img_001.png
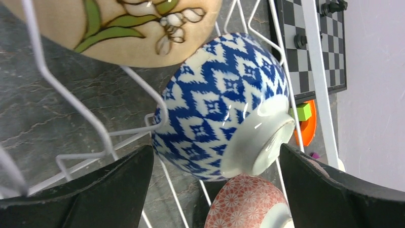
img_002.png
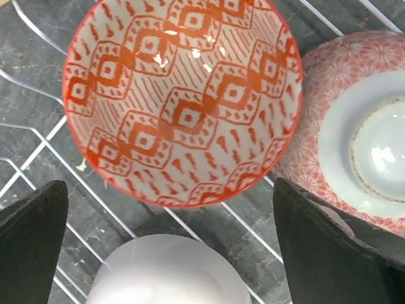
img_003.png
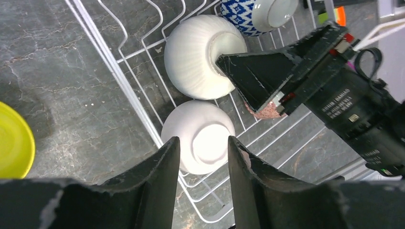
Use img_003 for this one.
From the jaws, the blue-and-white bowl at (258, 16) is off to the right as seen in the photo.
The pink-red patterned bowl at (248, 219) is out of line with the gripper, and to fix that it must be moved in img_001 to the left.
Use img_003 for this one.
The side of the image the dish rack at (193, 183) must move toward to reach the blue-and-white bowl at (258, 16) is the right.
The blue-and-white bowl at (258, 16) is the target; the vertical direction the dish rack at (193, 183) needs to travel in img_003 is up.
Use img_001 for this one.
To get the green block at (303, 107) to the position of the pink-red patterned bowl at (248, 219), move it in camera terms 4.5 in to the left, 4.4 in down and 6.5 in back.
